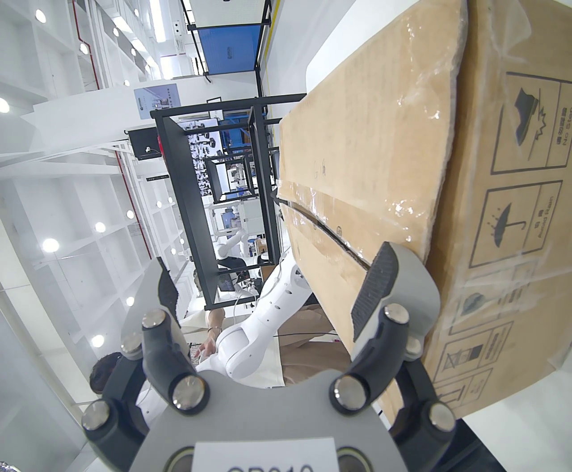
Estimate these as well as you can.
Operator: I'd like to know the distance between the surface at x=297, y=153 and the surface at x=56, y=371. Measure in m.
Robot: 4.40 m or so.
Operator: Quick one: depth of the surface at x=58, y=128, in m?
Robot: Somewhere near 2.84 m.
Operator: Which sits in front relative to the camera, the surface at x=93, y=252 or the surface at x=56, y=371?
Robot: The nearer one is the surface at x=56, y=371.
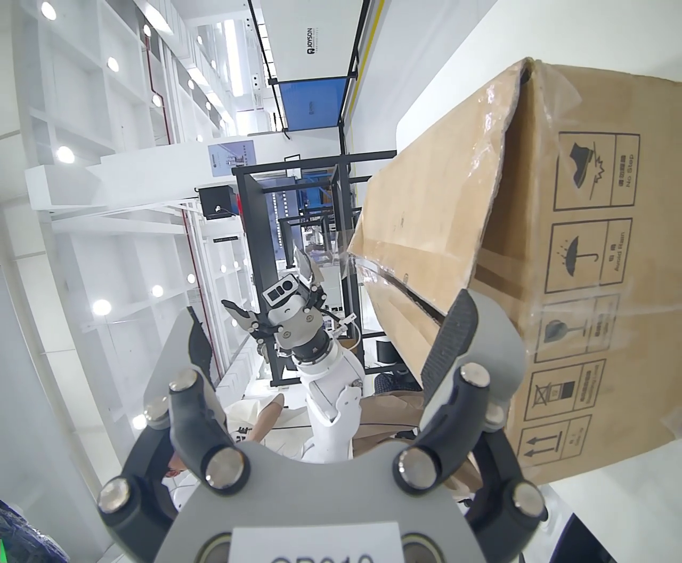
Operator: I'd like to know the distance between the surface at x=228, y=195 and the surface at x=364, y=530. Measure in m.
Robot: 3.96 m or so.
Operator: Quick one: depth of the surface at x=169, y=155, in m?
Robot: Somewhere near 3.29 m.
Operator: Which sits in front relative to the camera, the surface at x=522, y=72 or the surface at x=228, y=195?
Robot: The nearer one is the surface at x=522, y=72.
